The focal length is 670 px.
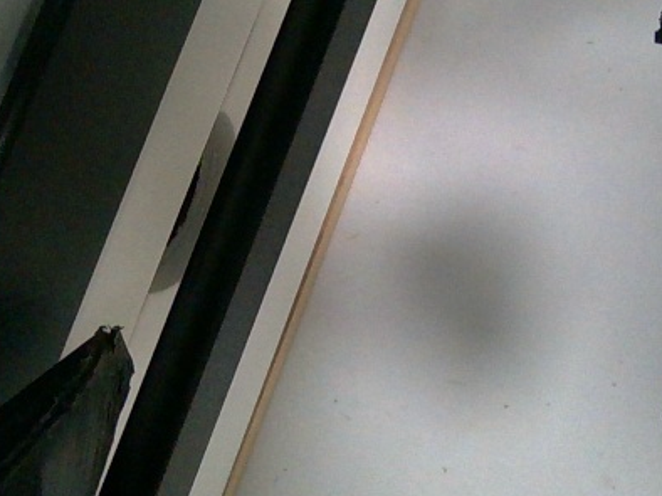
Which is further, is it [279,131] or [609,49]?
[609,49]

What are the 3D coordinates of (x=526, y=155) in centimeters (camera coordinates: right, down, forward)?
(7.0, -3.3, 23.8)

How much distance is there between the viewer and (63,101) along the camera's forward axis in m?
0.086

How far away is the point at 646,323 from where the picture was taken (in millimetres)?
225

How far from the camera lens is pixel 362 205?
25.2cm

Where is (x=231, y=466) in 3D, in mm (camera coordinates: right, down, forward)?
(-35, 76, 242)

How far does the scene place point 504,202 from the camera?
239 millimetres

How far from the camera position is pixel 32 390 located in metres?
0.084

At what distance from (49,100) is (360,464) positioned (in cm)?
19.2

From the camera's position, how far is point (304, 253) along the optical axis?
0.233 m

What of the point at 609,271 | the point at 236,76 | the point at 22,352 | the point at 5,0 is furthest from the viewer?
the point at 609,271

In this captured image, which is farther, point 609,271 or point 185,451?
point 609,271

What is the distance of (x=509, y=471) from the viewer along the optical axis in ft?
0.762

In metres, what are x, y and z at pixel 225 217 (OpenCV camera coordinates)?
(-0.016, -0.005, 0.104)

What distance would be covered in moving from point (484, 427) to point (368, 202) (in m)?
0.089

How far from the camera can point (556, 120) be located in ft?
0.775

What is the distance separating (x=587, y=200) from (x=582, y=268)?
0.92 inches

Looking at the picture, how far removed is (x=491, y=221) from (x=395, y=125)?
1.99 inches

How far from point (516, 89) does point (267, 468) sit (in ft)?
0.542

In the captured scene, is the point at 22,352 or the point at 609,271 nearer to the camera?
the point at 22,352

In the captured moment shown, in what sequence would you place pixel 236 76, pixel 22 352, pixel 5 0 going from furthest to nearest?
pixel 236 76, pixel 22 352, pixel 5 0

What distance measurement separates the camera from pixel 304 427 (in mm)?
249

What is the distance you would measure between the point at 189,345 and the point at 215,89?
1.91 inches
